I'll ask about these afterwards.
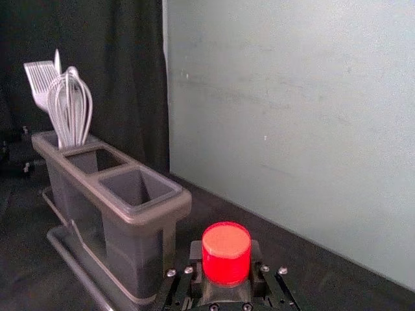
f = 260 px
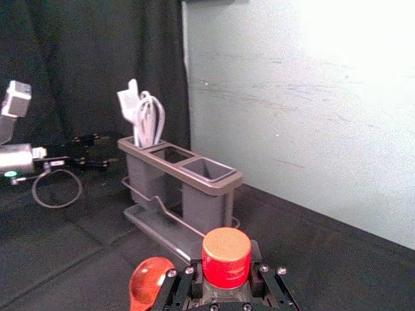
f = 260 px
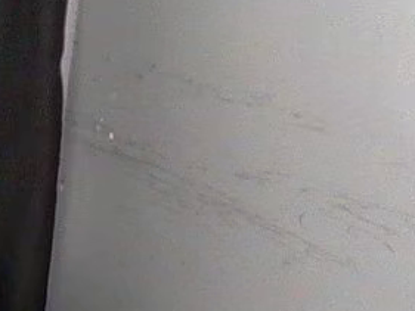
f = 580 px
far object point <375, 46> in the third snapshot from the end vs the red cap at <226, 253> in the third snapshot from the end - point <375, 46> in the third snapshot from the end
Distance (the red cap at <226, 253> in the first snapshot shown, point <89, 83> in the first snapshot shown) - 86.9 centimetres
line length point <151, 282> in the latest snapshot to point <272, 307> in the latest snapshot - 19.3 centimetres
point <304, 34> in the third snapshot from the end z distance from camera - 60.6 centimetres
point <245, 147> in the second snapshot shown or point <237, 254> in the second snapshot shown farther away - point <245, 147> in the second snapshot shown
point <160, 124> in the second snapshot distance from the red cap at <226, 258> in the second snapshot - 32.6 centimetres
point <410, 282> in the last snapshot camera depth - 65.8 centimetres
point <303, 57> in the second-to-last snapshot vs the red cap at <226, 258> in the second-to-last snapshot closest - the red cap at <226, 258> in the second-to-last snapshot
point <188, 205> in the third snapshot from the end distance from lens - 21.0 centimetres
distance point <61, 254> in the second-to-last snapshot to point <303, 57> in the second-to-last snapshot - 76.4 centimetres
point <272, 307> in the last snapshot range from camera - 74.8 centimetres
